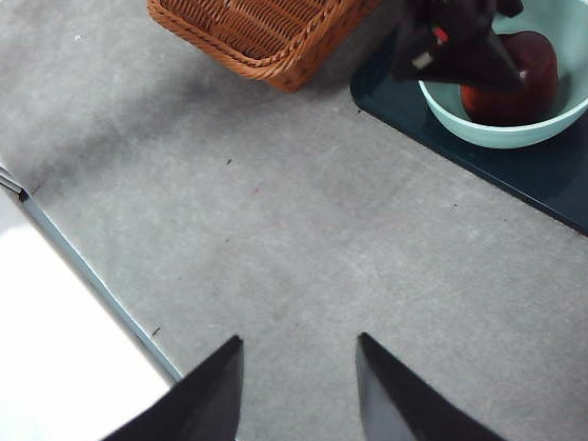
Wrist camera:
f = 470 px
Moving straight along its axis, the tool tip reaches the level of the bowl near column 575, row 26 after 9.8 inches.
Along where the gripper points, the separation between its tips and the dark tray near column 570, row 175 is 8.4 inches.
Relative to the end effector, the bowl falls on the right.
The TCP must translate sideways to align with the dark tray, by 7.3 inches to the right.
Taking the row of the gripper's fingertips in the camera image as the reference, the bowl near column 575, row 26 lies above it.
